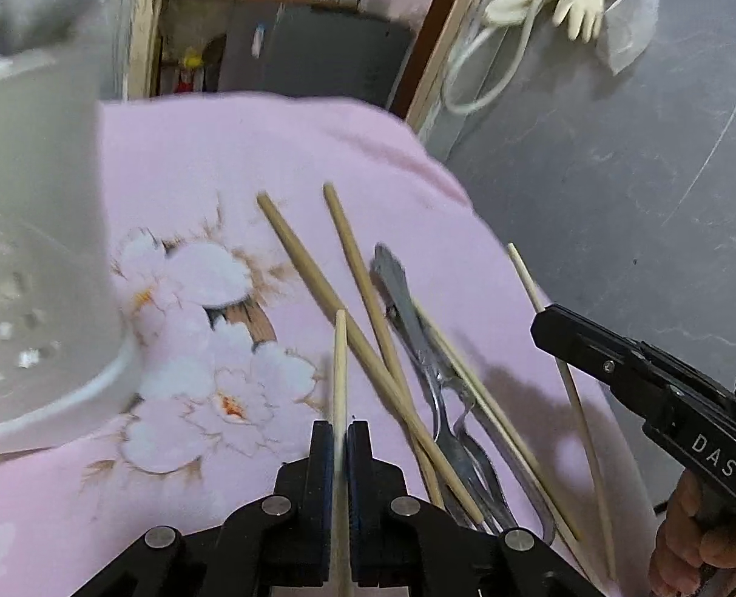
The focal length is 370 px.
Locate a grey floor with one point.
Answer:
(636,140)

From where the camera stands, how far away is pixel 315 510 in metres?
0.074

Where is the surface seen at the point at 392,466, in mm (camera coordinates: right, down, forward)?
(7, 45, 92)

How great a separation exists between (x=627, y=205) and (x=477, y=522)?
2.390 ft

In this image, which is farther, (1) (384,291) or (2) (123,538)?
(1) (384,291)

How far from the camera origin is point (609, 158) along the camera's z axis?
0.615 meters

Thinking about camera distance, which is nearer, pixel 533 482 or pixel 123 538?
pixel 123 538

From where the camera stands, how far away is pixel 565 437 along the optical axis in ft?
0.603

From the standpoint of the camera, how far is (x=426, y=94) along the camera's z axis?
877mm

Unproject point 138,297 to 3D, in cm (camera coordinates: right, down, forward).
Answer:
(-11.0, -0.3, 15.6)

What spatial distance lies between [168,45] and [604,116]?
6.146ft

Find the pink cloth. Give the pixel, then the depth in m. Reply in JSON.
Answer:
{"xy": [224, 158], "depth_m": 0.263}

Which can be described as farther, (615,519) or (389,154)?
(389,154)

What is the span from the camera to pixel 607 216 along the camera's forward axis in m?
0.647

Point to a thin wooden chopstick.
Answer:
(341, 365)

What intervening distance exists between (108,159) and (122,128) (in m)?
0.061

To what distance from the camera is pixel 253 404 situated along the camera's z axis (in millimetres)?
141

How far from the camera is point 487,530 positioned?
0.133 metres

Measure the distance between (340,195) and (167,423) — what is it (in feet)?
0.678

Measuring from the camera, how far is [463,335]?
0.694 ft
